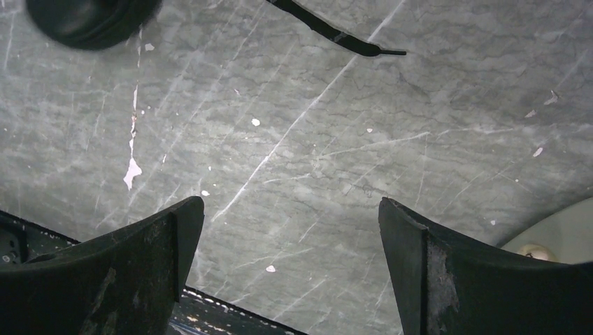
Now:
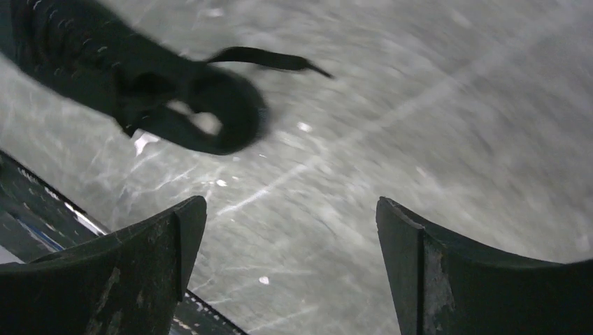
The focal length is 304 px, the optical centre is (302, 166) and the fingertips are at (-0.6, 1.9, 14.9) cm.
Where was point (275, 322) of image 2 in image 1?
[293, 304]
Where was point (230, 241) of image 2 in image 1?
[230, 242]
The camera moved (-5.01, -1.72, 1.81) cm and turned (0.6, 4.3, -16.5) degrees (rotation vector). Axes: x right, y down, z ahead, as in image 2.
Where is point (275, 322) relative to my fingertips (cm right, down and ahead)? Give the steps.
Same point in image 1: (293, 304)
Lens distortion: small
With the camera's turn undone = (293, 304) rotated by (-0.6, -4.3, 16.5) degrees = (230, 298)
Parallax in x = 230 − 275 = -45 px
Pixels from centre = 230 − 302 = -72 px
Depth = (focal length × move right − pixels from centre × move ahead) ÷ parallax = (304 × (-5.01) − (-72) × 1.81) ÷ (-45) = (-1523.04 − (-130.32)) ÷ (-45) = -1392.72 ÷ (-45) = 30.9 cm
Right of the camera ≈ -2.7 cm
Down from the camera ≈ 16.0 cm
From the fingertips = (right, down, depth) − fingertips = (-2.7, 16.0, 30.9) − (-0.6, 1.9, 14.9) = (-2.1, 14.1, 16.0) cm
Between the fingers? no
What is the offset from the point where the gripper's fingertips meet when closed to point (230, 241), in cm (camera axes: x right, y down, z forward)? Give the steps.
Same point in image 1: (230, 242)
Lens distortion: small
With the camera's turn undone = (230, 242) rotated by (-0.6, -4.3, 16.5) degrees = (186, 220)
Parallax in x = 186 − 230 = -44 px
Pixels from centre = 186 − 302 = -116 px
Depth = (focal length × move right − pixels from centre × move ahead) ÷ parallax = (304 × (-5.01) − (-116) × 1.81) ÷ (-44) = (-1523.04 − (-209.96)) ÷ (-44) = -1313.08 ÷ (-44) = 29.8 cm
Right of the camera ≈ -7.0 cm
Down from the camera ≈ 7.5 cm
From the fingertips = (right, down, depth) − fingertips = (-7.0, 7.5, 29.8) − (-0.6, 1.9, 14.9) = (-6.4, 5.6, 14.9) cm
Between the fingers? no
